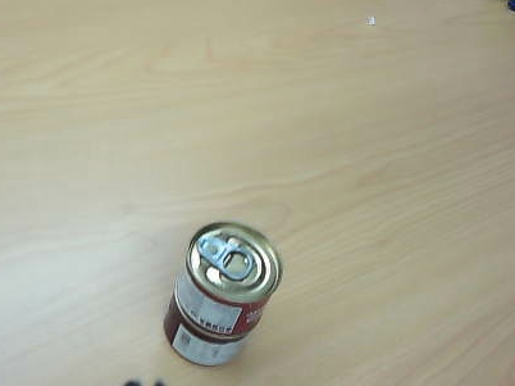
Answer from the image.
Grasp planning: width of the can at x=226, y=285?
2.0 in
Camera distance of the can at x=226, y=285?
12.6 in
